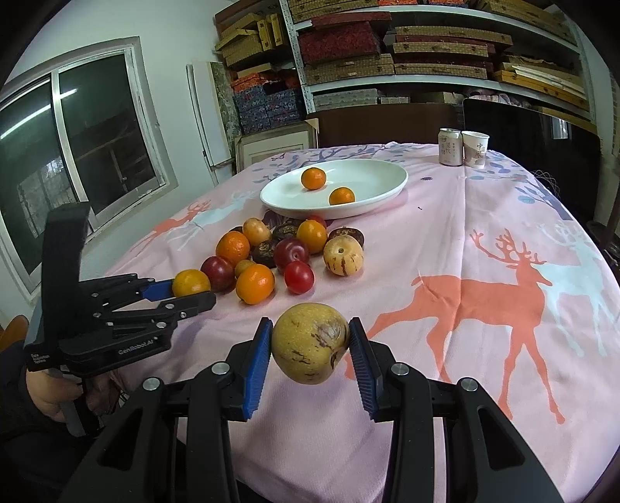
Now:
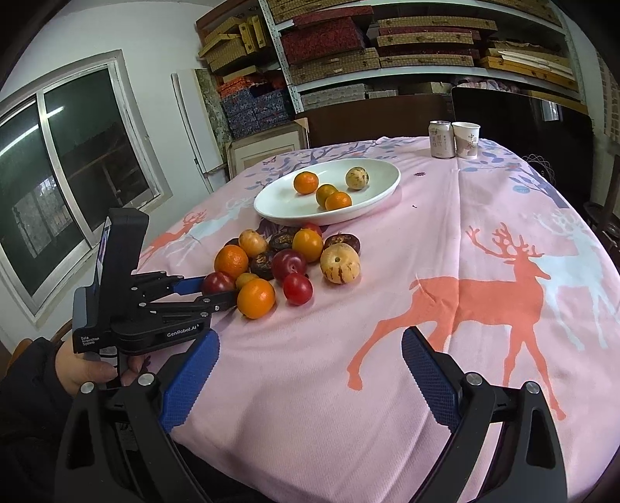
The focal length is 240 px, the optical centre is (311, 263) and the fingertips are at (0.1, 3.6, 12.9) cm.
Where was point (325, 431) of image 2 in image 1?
[318, 421]
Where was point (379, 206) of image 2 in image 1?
[384, 205]
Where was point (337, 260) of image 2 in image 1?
[341, 251]
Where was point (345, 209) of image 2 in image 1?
[350, 204]
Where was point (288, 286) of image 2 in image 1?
[289, 274]
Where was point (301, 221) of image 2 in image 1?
[306, 213]
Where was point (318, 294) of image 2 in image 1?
[319, 284]
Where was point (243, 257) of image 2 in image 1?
[245, 244]
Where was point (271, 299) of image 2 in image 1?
[270, 285]
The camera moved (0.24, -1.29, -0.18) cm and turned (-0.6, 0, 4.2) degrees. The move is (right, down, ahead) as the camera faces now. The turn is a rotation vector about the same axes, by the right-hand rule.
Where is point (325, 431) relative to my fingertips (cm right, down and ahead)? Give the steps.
In image 1: (318, 421)
Lens distortion: too large to triangulate
Depth by eye ≈ 12.1 cm
Right of the camera ≈ 0.9 cm
Down from the camera ≈ 10.4 cm
Offset = (right, down, depth) - fingertips = (0.9, 10.4, 12.1) - (0.1, 3.6, 12.9) = (0.8, 6.8, -0.8) cm
Between the fingers? no
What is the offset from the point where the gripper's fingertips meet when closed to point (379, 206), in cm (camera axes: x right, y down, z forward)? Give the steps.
In image 1: (384, 205)
Lens distortion: small
Corrected for the turn = (384, 205) rotated by (0.6, 0, -4.2) degrees = (380, 197)
Disparity in y = 197 - 206 = -9 px, too small to triangulate
Depth by eye ≈ 33.6 cm
Right of the camera ≈ 9.9 cm
Down from the camera ≈ -8.4 cm
Offset = (right, down, depth) - fingertips = (9.9, -8.4, 33.6) - (0.1, 3.6, 12.9) = (9.8, -12.0, 20.7) cm
Between the fingers? no
